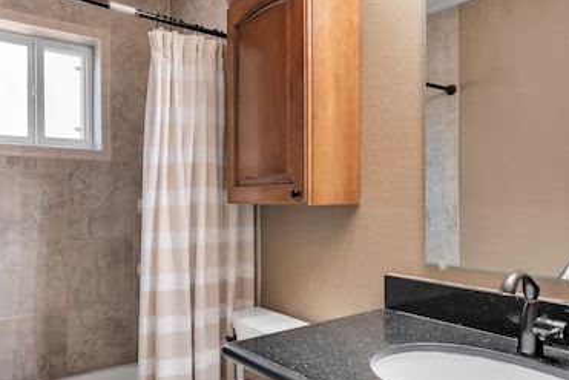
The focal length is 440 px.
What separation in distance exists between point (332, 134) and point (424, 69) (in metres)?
0.33

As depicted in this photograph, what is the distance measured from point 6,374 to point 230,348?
1.67 meters

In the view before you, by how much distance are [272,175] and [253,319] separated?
63cm

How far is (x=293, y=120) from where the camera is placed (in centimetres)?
143

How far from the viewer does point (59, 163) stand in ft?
7.17

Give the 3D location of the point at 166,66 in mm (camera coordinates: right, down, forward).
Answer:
(-479, -495, 1766)

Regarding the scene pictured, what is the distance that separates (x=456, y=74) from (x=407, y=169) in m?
0.30

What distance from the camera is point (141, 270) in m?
1.72

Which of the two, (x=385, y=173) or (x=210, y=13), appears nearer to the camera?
(x=385, y=173)

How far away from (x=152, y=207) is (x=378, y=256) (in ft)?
2.86

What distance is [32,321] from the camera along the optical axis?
2.10 meters

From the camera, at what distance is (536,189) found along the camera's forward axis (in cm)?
112

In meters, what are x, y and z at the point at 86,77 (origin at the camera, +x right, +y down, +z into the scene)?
(-1.09, -0.61, 2.37)

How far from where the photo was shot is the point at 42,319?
2122 millimetres

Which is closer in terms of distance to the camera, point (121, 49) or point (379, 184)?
point (379, 184)

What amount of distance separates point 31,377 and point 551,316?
222 centimetres

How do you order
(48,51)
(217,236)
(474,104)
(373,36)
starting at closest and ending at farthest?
(474,104)
(373,36)
(217,236)
(48,51)

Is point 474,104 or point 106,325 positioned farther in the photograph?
point 106,325

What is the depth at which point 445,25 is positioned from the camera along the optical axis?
1302 mm

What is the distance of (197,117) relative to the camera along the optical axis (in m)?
1.83

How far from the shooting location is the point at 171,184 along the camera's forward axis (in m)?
1.76

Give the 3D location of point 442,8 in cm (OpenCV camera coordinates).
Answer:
(45, -52, 131)

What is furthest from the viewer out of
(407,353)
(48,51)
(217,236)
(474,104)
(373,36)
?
(48,51)
